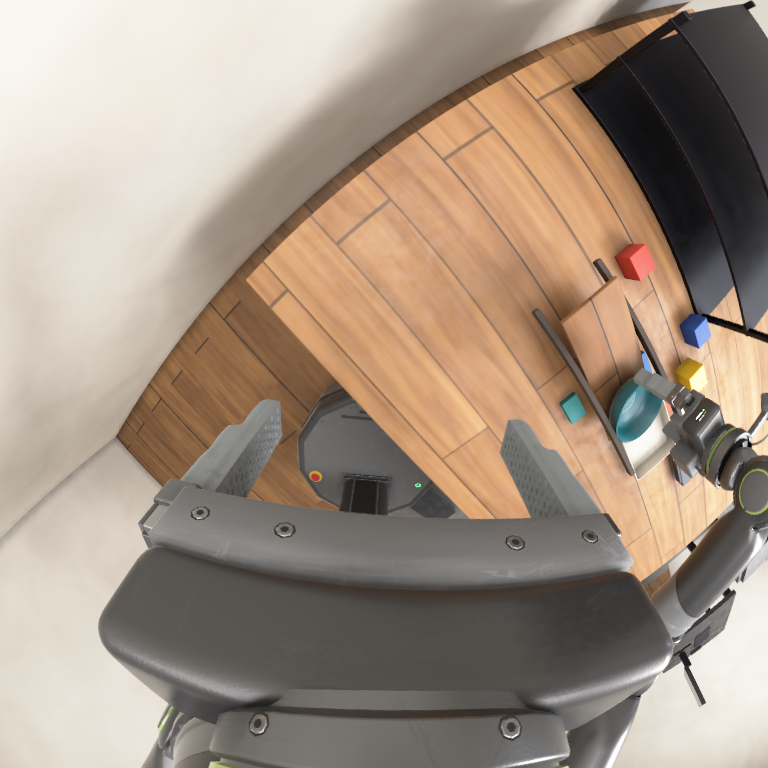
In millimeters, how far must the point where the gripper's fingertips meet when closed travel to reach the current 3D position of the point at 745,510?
341

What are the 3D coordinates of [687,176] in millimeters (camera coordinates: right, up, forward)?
(561, 384, 360)

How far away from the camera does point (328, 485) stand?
120.2 cm

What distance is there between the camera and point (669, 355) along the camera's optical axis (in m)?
0.49

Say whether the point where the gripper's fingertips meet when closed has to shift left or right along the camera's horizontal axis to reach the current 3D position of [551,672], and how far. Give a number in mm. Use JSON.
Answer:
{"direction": "right", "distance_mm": 22}

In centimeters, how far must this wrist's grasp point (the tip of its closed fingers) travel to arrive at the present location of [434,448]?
42.1

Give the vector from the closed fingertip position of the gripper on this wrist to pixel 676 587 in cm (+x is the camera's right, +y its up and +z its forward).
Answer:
(31.3, -19.9, 6.0)

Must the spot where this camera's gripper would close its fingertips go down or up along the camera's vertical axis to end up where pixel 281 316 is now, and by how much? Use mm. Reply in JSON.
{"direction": "up", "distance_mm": 124}

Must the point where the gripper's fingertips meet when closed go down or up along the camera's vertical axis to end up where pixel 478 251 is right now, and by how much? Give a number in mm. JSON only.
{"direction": "up", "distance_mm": 214}

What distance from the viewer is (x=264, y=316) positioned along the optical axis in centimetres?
125.2

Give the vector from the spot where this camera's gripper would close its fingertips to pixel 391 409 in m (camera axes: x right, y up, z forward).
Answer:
(0.007, -0.019, 0.380)

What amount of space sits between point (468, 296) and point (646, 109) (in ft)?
1.69

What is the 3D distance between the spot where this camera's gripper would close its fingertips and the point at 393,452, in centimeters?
100.7

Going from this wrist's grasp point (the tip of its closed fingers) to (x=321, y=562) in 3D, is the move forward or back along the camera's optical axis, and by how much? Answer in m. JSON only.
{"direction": "back", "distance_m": 0.104}

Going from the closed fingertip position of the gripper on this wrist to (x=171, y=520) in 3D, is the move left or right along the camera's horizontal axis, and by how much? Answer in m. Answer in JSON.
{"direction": "left", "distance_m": 0.052}

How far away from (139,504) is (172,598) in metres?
1.92

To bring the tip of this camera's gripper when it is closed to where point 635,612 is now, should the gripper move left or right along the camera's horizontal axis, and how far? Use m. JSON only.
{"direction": "right", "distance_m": 0.045}

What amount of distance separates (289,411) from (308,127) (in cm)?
107.2

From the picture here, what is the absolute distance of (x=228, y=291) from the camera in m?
1.22

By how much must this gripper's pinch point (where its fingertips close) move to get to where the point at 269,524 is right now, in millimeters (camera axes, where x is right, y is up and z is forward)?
(-30, -9, -96)
